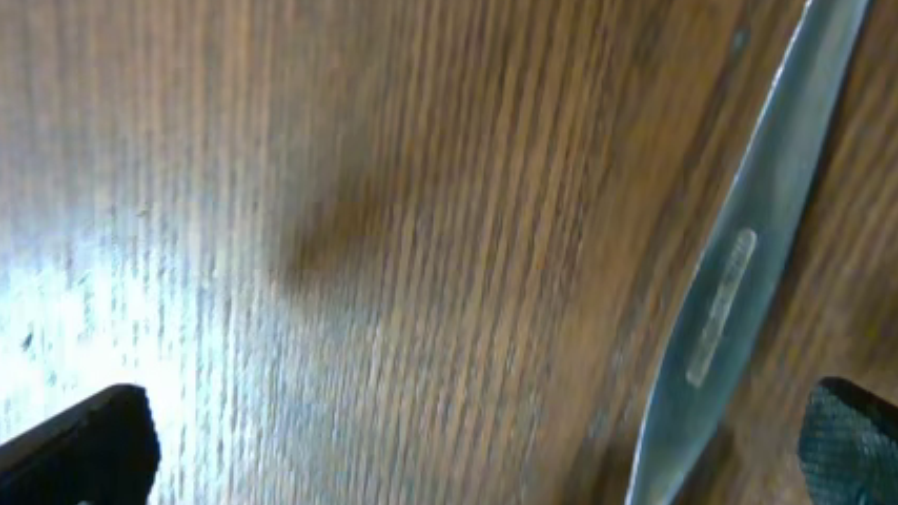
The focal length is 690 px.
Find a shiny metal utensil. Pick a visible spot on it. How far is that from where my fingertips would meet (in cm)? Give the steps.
Where the fingertips would meet: pixel (476, 419), depth ≈ 9.5 cm
Shiny metal utensil: pixel (741, 264), depth ≈ 9.2 cm
Ahead = object depth - fingertip depth = 9.2 - 9.5 = -0.3 cm
Right of the fingertips ≈ 3.6 cm
Down from the fingertips ≈ -2.2 cm
Straight-line distance = sqrt(ahead^2 + right^2 + down^2) = sqrt((-0.3)^2 + 3.6^2 + (-2.2)^2) = 4.2 cm
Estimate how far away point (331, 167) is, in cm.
10.3
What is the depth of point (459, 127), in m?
0.10
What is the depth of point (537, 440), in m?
0.12
